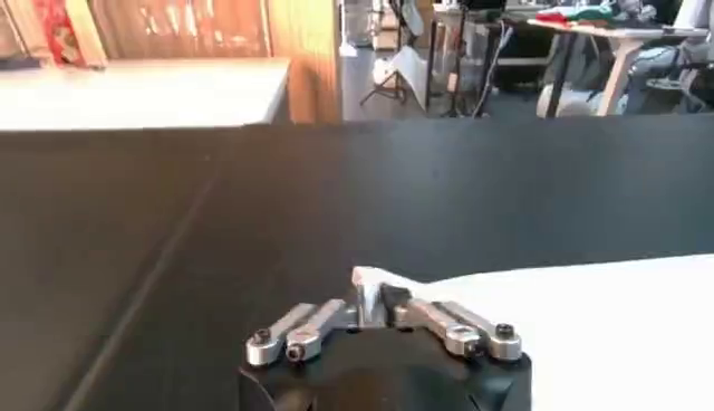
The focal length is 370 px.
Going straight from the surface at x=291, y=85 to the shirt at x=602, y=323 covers 103.6 cm.
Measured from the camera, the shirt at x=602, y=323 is 22.2 cm away.
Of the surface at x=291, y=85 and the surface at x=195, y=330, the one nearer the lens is the surface at x=195, y=330.
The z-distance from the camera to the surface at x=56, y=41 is 98.0 cm.
